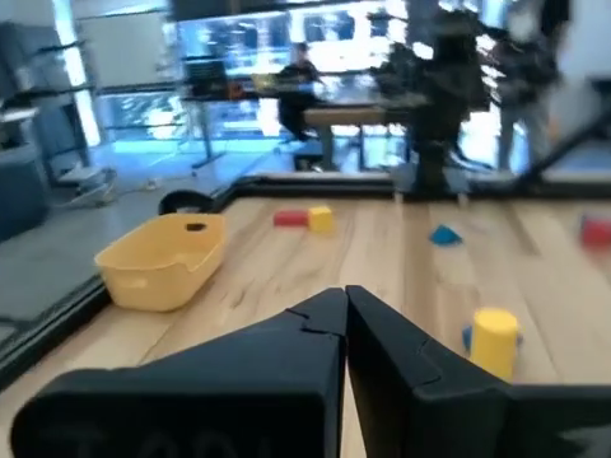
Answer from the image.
Pushing the orange-yellow bin seen at <153, 277> from its left side in the image, would it travel toward the edge or the middle of the photo?
The middle

Turn this picture through a half turn: is the yellow bar block seen at <495, 328> then on the right or left of it?
Left

Someone sees this photo reflected in a mirror. Which half, left or right, should they look at to find the orange-yellow bin seen at <153, 277>?
Right

